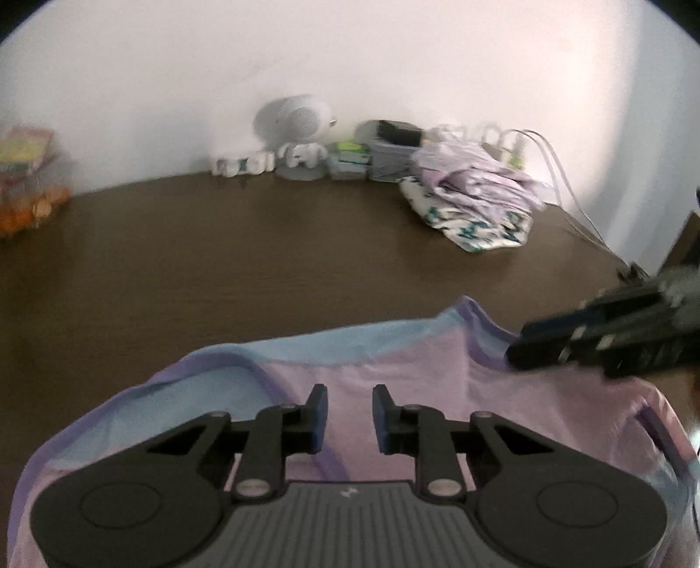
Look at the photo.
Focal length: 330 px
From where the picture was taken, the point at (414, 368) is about 22.3 cm away.
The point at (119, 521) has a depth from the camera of 4.1 cm.
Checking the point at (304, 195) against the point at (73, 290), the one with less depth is the point at (73, 290).
